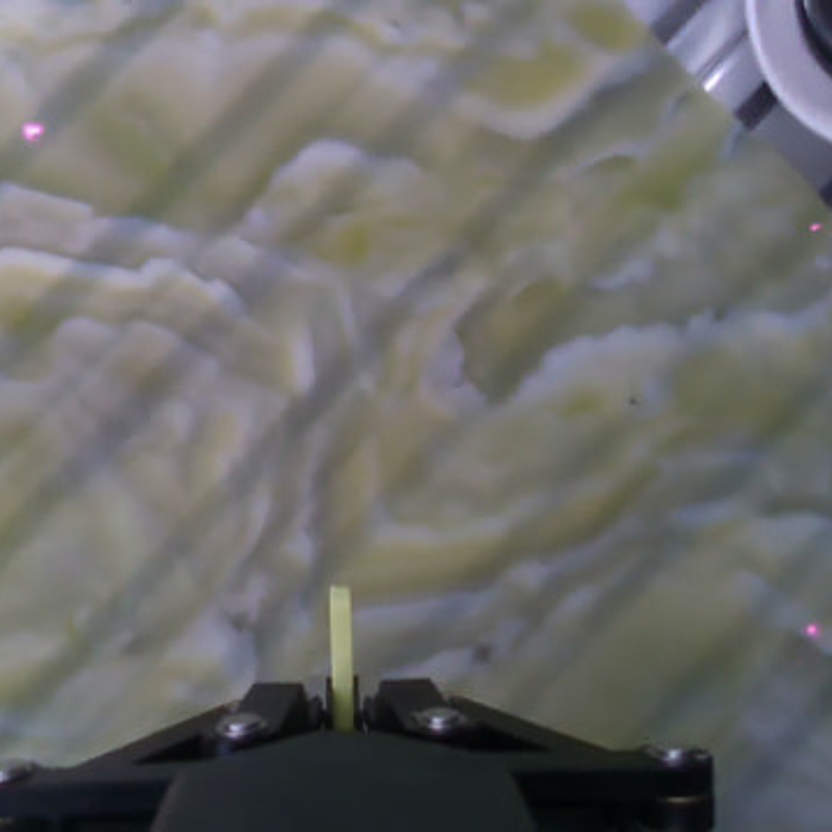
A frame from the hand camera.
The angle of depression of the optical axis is 80°.
